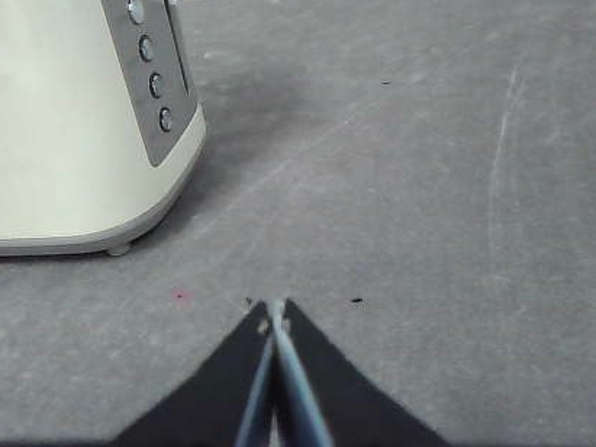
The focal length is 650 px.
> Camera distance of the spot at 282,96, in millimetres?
It's 512 mm away.
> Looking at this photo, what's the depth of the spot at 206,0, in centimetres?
Looks like 75.9 cm.
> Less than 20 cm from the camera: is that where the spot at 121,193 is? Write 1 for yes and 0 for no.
0
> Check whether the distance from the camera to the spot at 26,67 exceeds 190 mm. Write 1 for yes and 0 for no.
1
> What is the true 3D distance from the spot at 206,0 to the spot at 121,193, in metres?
Straight line: 0.485 m.
